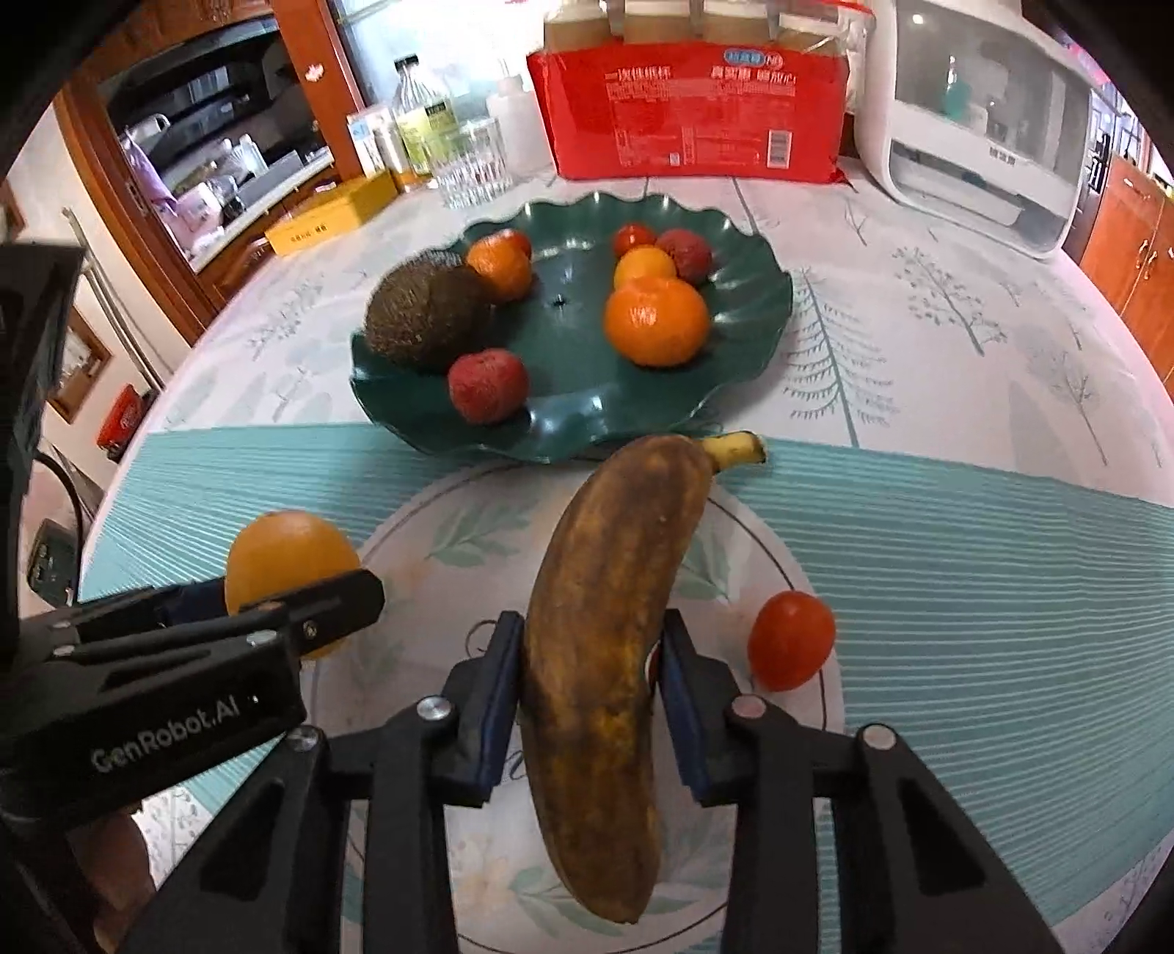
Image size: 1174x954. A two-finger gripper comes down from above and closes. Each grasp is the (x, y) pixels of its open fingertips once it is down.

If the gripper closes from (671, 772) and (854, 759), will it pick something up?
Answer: No

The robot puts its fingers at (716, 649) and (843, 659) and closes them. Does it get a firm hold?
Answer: Yes

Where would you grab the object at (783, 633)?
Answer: [[737, 589], [825, 705]]

